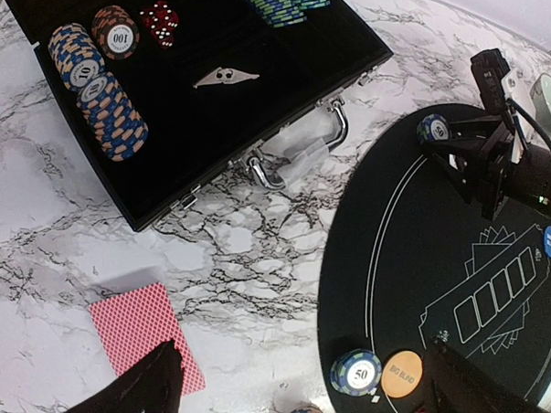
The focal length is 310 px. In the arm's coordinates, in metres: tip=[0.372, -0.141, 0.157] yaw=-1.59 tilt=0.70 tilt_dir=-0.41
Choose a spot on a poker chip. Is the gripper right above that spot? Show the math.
Poker chip: pixel (356, 372)
Spot straight below the gripper: (244, 305)
Gap right in the picture ≈ 0.087 m
Gap up in the picture ≈ -0.060 m
Picture right, in the arm's axes = (cos(yaw), sin(yaw)) = (cos(-1.59), sin(-1.59)) = (-0.019, -1.000)
Picture up, in the arm's axes = (-sin(yaw), cos(yaw)) = (1.000, -0.019)
Move = gap right × picture right + gap up × picture up = 0.087 × (-0.019, -1.000) + (-0.060) × (1.000, -0.019) = (-0.062, -0.086) m
New position = tip + move = (0.372, -0.141) + (-0.062, -0.086) = (0.310, -0.227) m
Length of the move = √((-0.062)² + (-0.086)²) = 0.106 m
Lined up (within 0.02 m)? 0.106 ≥ 0.02, so no
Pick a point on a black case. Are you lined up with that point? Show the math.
Black case: pixel (202, 127)
Spot straight below the gripper: (244, 305)
Gap right in the picture ≈ -0.040 m
Gap up in the picture ≈ 0.138 m
Picture right, in the arm's axes = (cos(yaw), sin(yaw)) = (cos(-1.59), sin(-1.59)) = (-0.019, -1.000)
Picture up, in the arm's axes = (-sin(yaw), cos(yaw)) = (1.000, -0.019)
Move = gap right × picture right + gap up × picture up = -0.040 × (-0.019, -1.000) + 0.138 × (1.000, -0.019) = (0.139, 0.037) m
New position = tip + move = (0.372, -0.141) + (0.139, 0.037) = (0.511, -0.104) m
Length of the move = √(0.139² + 0.037²) = 0.144 m
Lined up (within 0.02 m)? 0.144 ≥ 0.02, so no
